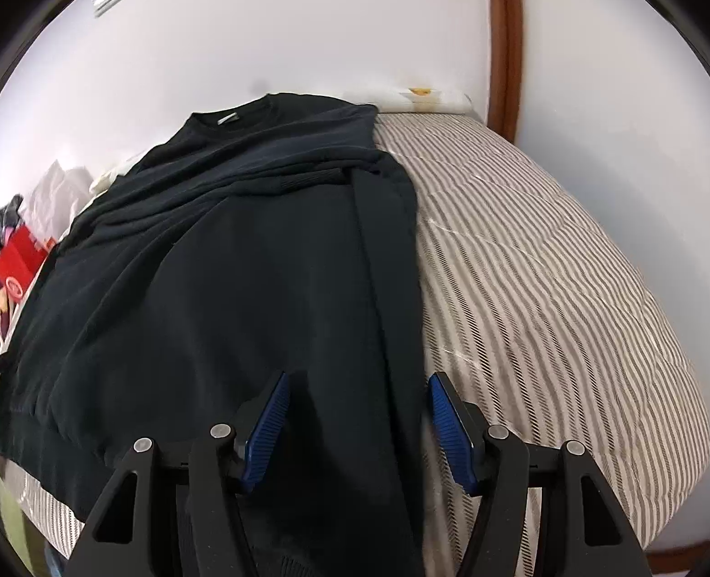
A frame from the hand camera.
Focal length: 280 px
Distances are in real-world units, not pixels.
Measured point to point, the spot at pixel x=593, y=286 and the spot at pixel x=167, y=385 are 28.7 cm apart.
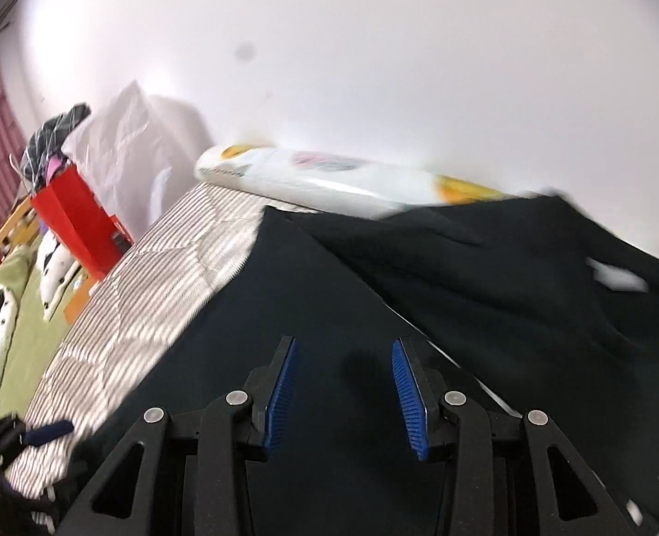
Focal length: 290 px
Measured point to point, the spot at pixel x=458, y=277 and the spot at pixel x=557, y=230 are 9.3 cm apart.
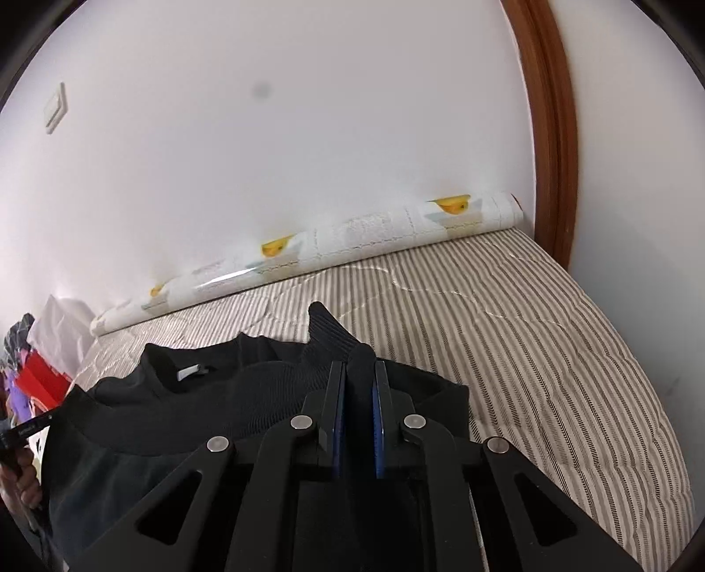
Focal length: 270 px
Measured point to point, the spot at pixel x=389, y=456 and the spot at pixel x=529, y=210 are 45.9 cm apart.
